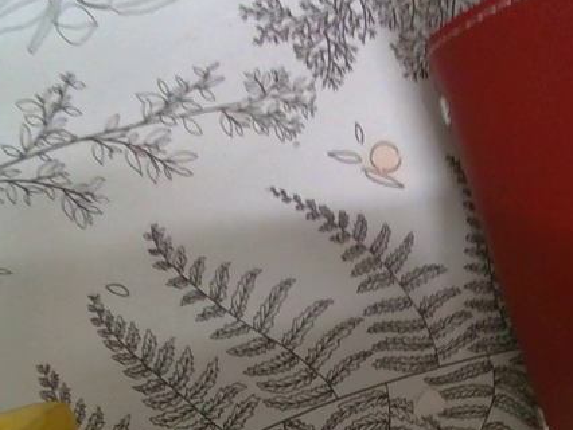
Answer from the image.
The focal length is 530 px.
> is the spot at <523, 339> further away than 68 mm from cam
yes
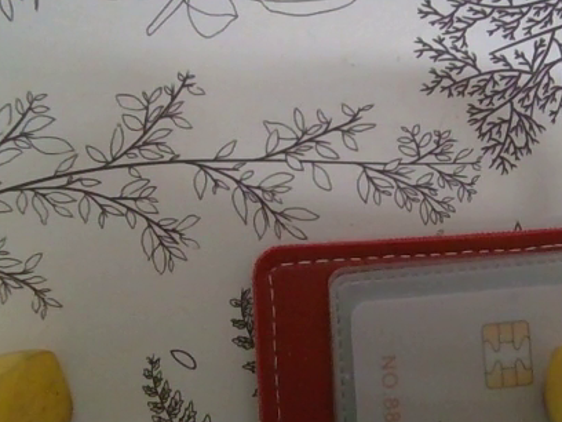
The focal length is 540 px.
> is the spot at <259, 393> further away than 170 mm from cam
no
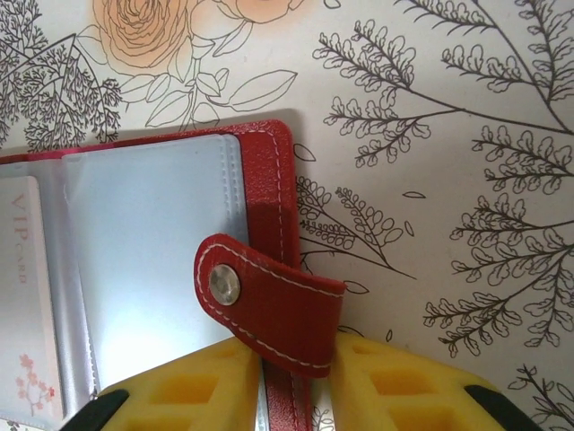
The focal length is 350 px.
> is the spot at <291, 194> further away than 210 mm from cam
no
